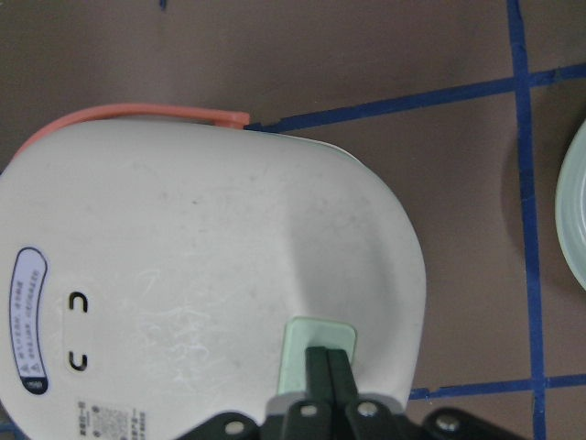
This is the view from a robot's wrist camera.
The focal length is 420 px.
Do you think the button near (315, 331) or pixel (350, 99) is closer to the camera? button near (315, 331)
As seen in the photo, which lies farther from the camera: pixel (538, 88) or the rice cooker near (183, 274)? pixel (538, 88)
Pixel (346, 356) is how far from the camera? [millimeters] 151
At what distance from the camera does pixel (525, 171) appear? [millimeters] 310
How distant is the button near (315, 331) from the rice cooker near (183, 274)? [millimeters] 53
